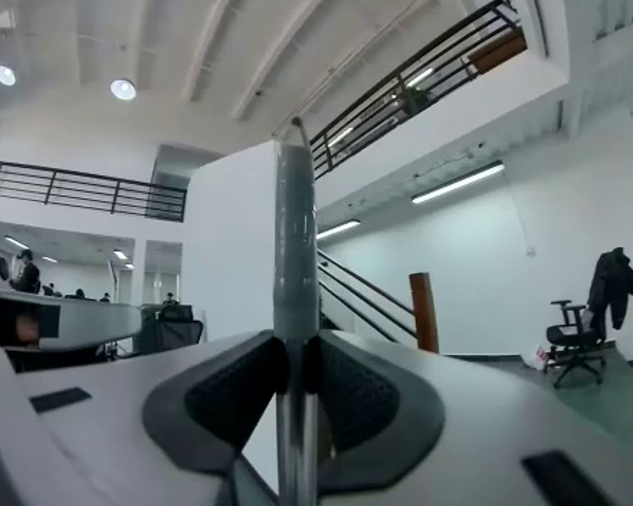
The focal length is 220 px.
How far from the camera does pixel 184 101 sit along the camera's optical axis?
4.281 meters

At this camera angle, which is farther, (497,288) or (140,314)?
(497,288)

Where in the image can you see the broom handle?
(294, 223)

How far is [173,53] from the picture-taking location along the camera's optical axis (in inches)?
115.56

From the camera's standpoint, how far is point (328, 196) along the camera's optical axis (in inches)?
109.84

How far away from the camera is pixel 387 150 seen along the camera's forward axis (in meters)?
2.049

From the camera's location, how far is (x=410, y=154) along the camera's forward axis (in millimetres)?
1861

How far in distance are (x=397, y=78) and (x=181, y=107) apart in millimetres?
5316

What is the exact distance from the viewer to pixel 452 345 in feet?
8.818

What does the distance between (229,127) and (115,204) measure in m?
3.557

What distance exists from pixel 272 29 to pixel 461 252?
5.244 meters

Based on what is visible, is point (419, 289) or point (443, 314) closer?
point (419, 289)

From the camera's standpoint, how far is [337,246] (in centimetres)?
445.9

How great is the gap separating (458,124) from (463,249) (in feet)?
5.532

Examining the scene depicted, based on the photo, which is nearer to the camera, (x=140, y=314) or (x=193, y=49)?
(x=140, y=314)

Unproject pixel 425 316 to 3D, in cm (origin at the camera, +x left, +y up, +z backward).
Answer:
(-93.4, -56.3, -178.3)

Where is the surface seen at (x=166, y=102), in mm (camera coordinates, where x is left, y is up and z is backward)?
(3829, 3775, -3984)

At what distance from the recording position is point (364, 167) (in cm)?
231.1
